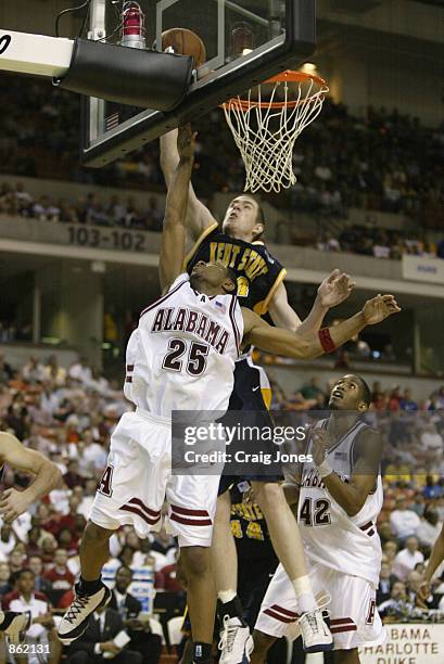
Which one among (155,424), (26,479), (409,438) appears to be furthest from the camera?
(409,438)

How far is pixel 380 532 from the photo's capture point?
43.3 feet

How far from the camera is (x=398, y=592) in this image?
11.2m

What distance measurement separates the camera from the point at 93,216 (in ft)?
66.1

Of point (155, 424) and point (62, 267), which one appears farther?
point (62, 267)

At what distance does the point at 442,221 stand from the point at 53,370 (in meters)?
9.31

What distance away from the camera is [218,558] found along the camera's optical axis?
611 cm

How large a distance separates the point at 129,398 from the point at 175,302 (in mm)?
583

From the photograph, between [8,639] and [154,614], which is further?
[154,614]

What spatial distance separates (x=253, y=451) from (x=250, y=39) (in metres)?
2.14

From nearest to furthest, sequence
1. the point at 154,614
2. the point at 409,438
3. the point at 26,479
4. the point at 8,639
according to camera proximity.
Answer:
1. the point at 8,639
2. the point at 154,614
3. the point at 26,479
4. the point at 409,438

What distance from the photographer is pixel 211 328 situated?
19.2 ft

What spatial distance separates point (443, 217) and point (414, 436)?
6.55 m

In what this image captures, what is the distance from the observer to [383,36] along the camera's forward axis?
21984 millimetres

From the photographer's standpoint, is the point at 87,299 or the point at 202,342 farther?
the point at 87,299

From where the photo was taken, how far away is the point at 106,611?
9.96 m

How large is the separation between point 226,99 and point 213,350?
1270mm

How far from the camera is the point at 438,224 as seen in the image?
23125 millimetres

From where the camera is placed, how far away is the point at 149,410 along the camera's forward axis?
5.85 meters

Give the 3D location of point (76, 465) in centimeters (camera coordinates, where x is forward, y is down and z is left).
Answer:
(1470, 172, 186)

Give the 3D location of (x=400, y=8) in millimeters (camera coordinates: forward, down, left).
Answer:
(20922, -5905, -3244)

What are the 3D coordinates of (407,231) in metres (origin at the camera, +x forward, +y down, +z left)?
(22.78, -1.99, -3.68)

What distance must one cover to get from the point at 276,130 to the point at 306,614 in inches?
124
